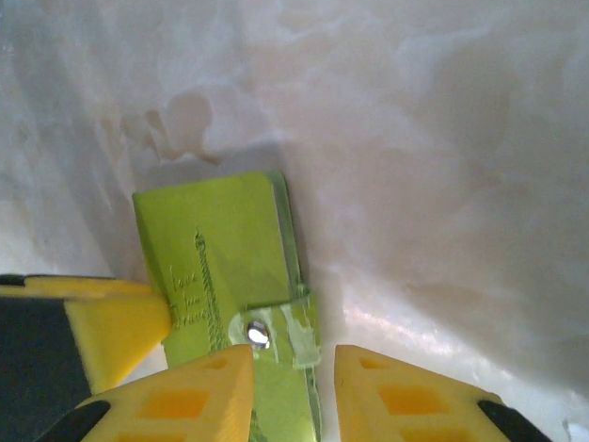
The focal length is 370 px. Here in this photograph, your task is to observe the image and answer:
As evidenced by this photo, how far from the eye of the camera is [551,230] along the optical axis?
0.280ft

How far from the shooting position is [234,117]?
5.18 inches

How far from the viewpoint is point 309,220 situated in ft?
0.401

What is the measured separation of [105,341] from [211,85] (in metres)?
0.096

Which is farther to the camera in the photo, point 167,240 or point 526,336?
point 167,240

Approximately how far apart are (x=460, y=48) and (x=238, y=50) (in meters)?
0.071

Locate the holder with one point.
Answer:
(217, 248)

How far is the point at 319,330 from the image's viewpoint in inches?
5.04

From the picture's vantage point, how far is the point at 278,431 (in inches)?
5.09

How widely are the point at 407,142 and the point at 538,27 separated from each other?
0.036 meters

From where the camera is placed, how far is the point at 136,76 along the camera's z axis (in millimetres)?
157

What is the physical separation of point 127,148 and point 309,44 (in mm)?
103

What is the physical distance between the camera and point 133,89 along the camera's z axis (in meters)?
0.160

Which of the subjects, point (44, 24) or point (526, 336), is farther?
point (44, 24)

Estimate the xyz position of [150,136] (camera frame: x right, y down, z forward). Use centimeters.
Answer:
(-6.3, -3.7, 16.0)

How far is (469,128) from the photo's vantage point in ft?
0.298

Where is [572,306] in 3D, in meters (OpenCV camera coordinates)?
(0.065, 0.020, 0.086)
